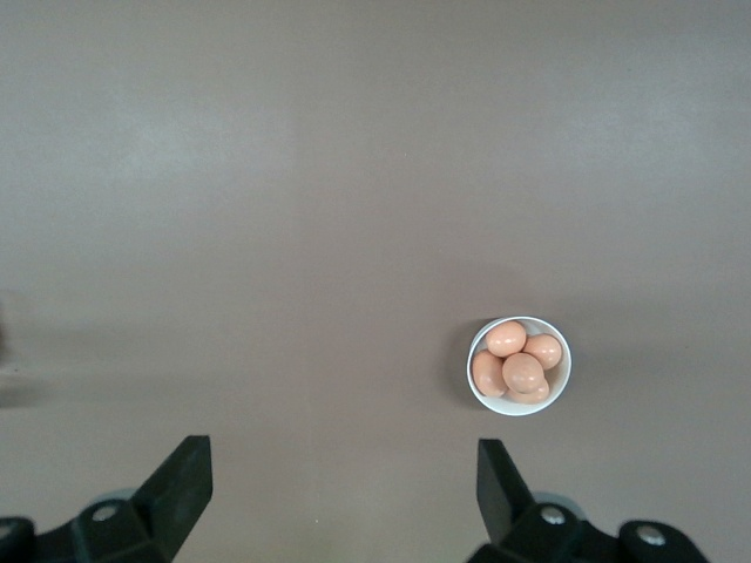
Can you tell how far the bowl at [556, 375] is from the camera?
52.3 centimetres
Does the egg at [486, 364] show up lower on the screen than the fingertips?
No
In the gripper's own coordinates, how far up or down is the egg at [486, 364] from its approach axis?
Down: 7.2 centimetres
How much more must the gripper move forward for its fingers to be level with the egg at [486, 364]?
34.4 centimetres
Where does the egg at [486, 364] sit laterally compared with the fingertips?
Right: 13.7 centimetres
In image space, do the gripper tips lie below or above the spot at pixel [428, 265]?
Below
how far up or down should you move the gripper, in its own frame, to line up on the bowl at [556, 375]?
Down: 8.8 centimetres
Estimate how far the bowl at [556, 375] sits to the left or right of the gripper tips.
Right: 22.0 centimetres
